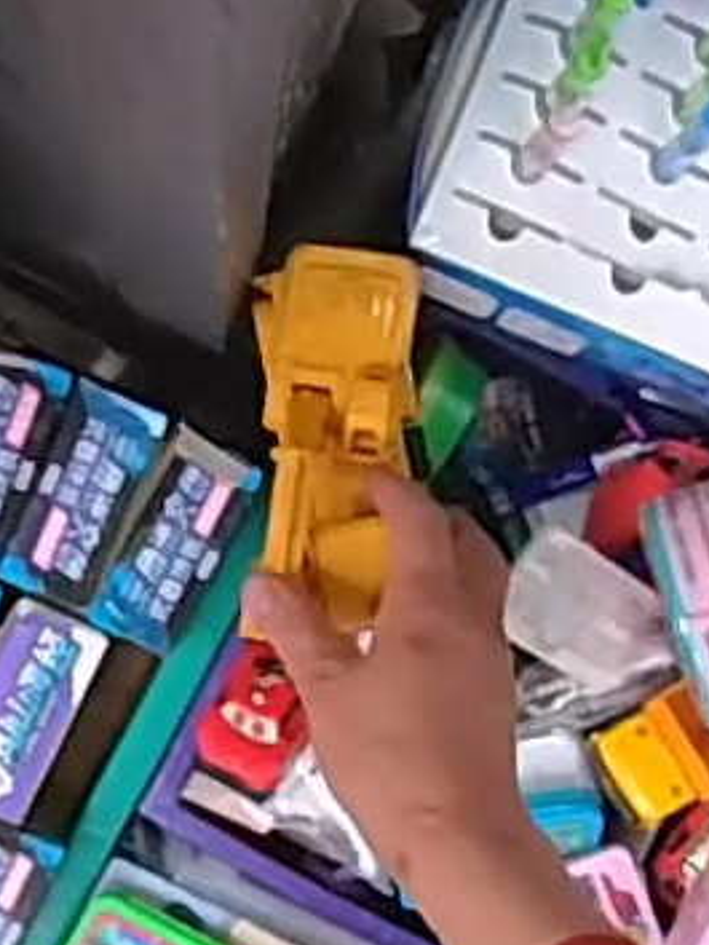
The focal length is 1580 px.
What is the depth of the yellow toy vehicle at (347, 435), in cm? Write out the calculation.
Endpoints: (355, 248), (340, 626)
Physical size: about 13.6 cm
Size in the image = sqrt((355 - 340)^2 + (626 - 248)^2) = 378 px
Distance from the camera = focal length * physical size / size in the image = 1580 * 13.6 / 378 = 56.8 cm
